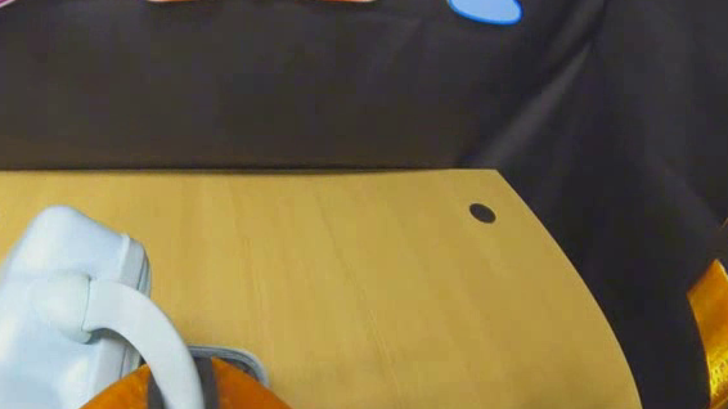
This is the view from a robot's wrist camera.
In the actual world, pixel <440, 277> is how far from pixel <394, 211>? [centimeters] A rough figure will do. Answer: approximately 15 cm
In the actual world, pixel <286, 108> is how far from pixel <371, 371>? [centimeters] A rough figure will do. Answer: approximately 43 cm
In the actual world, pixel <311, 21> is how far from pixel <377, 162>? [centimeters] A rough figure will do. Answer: approximately 32 cm
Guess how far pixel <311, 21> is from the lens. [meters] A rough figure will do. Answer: approximately 0.52 m
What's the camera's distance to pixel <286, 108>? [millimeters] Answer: approximately 602 mm
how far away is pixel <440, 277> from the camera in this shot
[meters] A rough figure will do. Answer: approximately 0.60 m
